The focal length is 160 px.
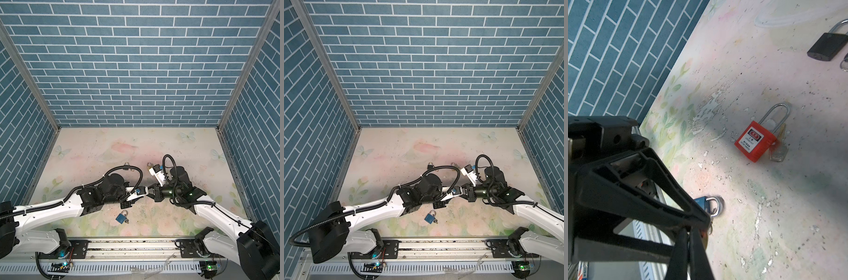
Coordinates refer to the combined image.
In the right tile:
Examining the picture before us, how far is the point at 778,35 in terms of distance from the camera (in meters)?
0.311

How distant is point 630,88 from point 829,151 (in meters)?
0.650

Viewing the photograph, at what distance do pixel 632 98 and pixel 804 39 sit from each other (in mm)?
591

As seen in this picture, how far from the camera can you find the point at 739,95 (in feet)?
1.052

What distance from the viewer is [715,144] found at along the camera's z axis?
315 mm

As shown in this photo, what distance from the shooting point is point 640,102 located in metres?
0.661

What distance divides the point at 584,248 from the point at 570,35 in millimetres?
637

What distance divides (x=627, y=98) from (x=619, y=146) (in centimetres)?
60.5

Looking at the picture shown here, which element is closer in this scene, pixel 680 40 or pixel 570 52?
pixel 570 52

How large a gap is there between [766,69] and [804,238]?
247mm

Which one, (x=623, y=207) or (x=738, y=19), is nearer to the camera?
(x=623, y=207)

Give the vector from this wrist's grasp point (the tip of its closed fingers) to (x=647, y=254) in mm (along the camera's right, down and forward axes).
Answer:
(-24, 13, 0)

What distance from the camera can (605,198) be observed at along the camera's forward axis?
0.080 meters

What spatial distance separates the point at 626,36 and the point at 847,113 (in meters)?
0.642

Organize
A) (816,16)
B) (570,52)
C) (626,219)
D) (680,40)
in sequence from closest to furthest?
1. (626,219)
2. (816,16)
3. (570,52)
4. (680,40)

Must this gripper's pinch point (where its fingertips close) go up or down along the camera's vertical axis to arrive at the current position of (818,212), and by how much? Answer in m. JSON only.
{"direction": "down", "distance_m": 0.019}

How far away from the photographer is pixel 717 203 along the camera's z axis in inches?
9.96

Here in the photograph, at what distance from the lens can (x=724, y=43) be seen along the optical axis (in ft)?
1.379

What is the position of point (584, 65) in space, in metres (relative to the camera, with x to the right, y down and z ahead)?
(-0.431, -0.243, 0.505)

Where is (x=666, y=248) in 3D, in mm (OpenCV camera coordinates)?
(-27, 66, 97)

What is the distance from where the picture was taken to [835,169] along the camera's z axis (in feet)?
0.620

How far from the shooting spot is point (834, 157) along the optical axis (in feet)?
0.635

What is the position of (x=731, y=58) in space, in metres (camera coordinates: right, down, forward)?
(0.050, -0.175, 0.380)

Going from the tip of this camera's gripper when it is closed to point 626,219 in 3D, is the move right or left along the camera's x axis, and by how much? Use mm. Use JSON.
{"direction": "left", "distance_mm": 48}

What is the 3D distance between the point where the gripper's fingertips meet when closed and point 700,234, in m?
0.010

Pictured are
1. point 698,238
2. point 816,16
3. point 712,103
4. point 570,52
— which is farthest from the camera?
point 570,52

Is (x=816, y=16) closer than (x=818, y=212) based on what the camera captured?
No
